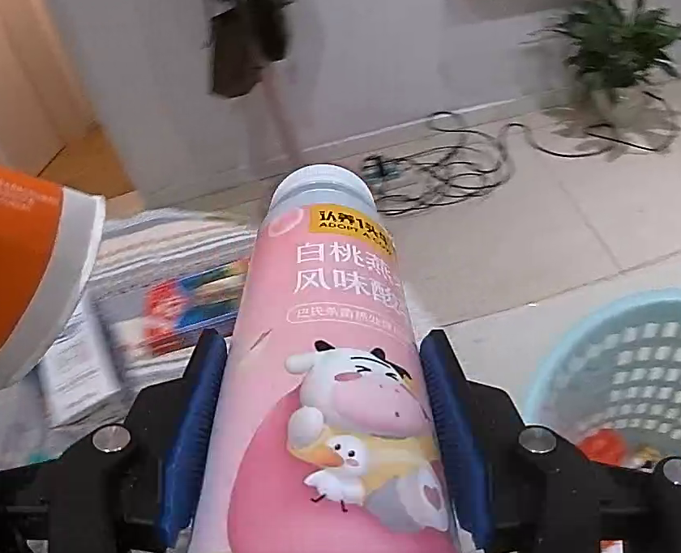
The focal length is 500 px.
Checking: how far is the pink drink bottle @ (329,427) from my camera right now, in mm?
88 millimetres
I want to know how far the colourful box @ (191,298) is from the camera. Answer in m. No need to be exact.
0.38 metres
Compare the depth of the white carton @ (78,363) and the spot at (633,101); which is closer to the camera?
the white carton @ (78,363)
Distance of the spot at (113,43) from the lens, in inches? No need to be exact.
60 inches
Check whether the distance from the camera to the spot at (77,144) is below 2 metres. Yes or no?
no
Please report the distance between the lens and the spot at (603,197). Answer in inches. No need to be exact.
55 inches
